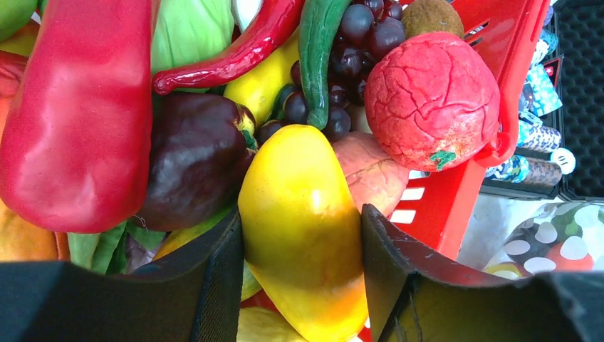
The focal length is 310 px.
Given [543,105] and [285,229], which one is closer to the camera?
[285,229]

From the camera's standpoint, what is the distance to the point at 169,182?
146mm

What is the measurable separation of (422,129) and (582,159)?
0.499 meters

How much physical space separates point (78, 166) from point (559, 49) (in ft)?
2.100

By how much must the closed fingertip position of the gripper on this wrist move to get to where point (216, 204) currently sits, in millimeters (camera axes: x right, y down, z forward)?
(-48, -1, 15)

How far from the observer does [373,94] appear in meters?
0.159

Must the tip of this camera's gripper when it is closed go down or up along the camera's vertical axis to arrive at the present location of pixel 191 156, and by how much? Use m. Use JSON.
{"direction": "up", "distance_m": 0.026}

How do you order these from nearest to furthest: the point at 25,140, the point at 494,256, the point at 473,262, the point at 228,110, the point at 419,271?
the point at 419,271 < the point at 25,140 < the point at 228,110 < the point at 494,256 < the point at 473,262

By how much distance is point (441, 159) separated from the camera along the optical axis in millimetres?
146

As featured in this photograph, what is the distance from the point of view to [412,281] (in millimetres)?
73

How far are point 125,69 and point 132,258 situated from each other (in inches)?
4.79

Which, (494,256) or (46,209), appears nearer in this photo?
(46,209)

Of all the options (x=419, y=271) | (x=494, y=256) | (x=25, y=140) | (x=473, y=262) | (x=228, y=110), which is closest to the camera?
(x=419, y=271)

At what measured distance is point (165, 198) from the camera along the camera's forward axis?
5.82 inches

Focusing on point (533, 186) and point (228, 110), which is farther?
point (533, 186)

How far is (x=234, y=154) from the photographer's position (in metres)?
0.156

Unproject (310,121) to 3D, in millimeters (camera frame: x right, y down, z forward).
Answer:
(2, -26, 164)

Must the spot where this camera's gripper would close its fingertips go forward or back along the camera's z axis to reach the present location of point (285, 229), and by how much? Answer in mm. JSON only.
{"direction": "back", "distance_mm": 32}

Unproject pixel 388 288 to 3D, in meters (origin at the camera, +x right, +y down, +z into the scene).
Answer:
(0.025, 0.036, 0.094)

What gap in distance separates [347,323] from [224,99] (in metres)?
0.124

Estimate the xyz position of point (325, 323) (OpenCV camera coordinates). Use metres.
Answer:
(0.008, 0.066, 0.132)

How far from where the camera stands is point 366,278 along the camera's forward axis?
127 mm

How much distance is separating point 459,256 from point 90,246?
457 mm

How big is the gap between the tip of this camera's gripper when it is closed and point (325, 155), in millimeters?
36

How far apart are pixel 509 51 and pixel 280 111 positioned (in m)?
0.145

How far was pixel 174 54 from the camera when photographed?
0.156m

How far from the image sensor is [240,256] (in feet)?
0.385
